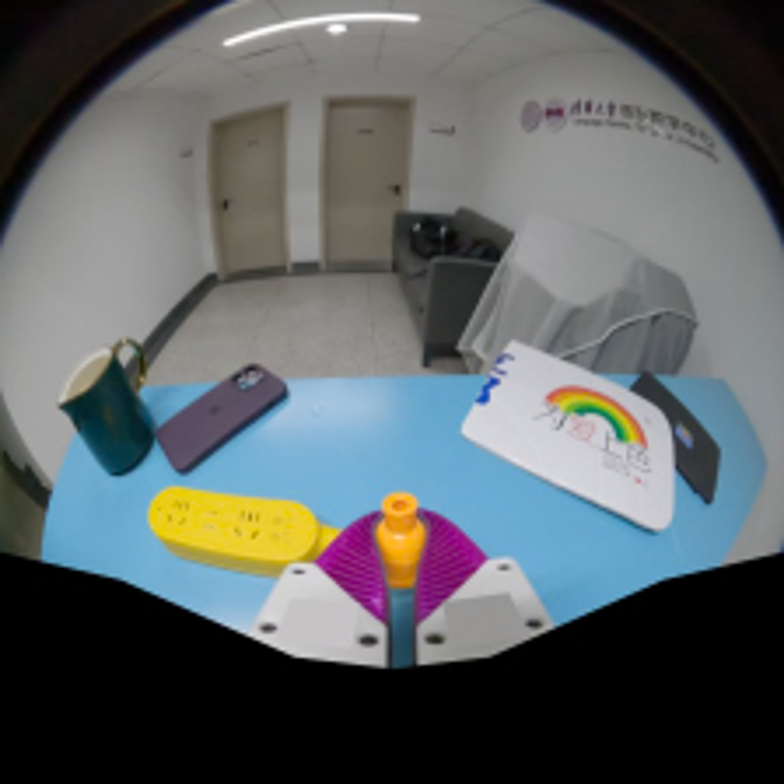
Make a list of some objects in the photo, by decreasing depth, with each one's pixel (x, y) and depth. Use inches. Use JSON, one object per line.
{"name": "beige door", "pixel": [365, 141], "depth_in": 92.4}
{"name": "black bag", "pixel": [432, 239], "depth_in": 89.1}
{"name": "beige door", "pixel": [250, 148], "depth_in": 85.2}
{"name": "gray sofa", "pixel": [446, 292], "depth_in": 61.0}
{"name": "white rainbow board", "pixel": [575, 428], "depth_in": 12.3}
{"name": "purple smartphone", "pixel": [201, 428], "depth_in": 11.0}
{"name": "yellow power strip", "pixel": [232, 533], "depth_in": 7.2}

